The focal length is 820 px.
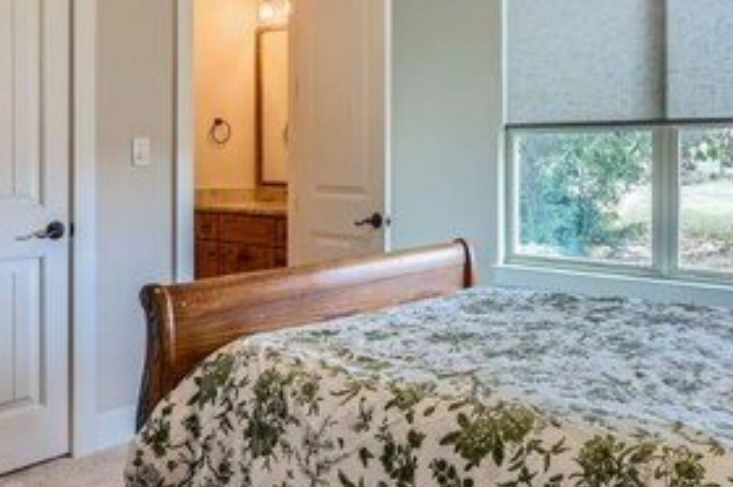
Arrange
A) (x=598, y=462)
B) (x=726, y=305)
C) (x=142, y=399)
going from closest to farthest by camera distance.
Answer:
(x=598, y=462)
(x=142, y=399)
(x=726, y=305)

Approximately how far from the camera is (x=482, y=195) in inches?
162

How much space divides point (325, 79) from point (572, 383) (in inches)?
90.2

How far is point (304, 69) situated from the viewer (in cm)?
381

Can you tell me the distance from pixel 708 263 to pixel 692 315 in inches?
48.3

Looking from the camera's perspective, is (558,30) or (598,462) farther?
(558,30)

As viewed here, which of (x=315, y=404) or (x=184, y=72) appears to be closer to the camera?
(x=315, y=404)

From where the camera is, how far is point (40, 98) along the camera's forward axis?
302 cm

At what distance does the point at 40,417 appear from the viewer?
10.4 ft

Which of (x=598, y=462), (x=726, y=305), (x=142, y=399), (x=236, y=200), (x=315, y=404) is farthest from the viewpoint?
(x=236, y=200)

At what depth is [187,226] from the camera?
3.56 meters

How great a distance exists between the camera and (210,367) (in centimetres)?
201

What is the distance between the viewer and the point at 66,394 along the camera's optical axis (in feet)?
10.6

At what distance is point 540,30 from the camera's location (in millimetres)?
3849

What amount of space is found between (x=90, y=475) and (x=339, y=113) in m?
1.72

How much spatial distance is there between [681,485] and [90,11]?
8.80ft

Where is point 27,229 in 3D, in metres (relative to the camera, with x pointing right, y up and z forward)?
(-1.22, 0.06, 3.04)

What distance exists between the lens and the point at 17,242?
302 centimetres

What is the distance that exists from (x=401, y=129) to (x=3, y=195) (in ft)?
6.97

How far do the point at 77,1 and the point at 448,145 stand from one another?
6.42ft

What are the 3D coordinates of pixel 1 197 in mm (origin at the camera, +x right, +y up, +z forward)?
(-1284, 173, 2963)

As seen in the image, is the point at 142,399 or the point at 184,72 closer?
the point at 142,399

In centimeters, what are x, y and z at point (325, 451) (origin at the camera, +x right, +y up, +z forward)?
(-8, -42, 175)
